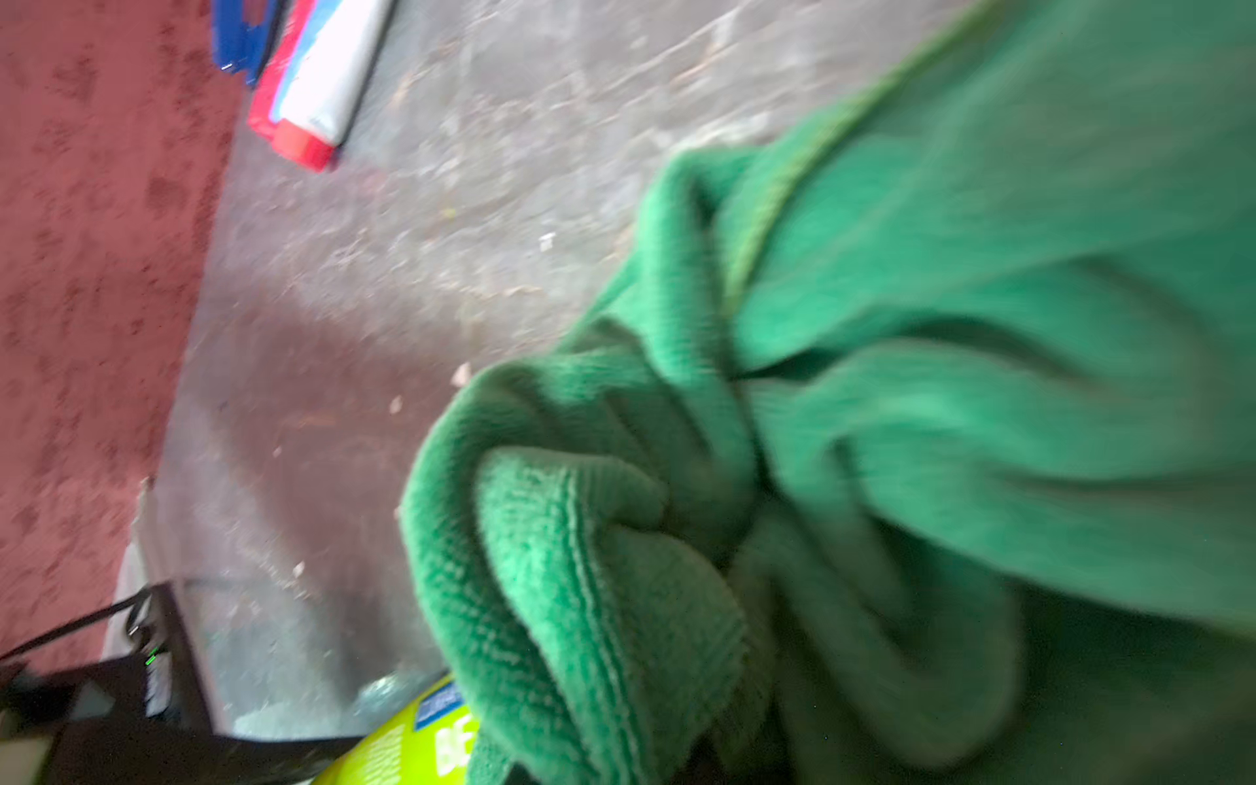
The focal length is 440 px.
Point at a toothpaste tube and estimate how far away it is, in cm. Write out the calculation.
Location: (324, 77)
Edge pixels: (291, 62), (362, 88)
Size in the image = √((362 − 291)² + (88 − 62)²) = 76 px
Actual size ≈ 4.6 cm
Depth = focal length × actual size / size in the image = 440 × 4.6 / 76 = 26.6 cm
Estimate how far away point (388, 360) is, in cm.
21.1
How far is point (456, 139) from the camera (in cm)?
20.1
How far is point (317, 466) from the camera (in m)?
0.243
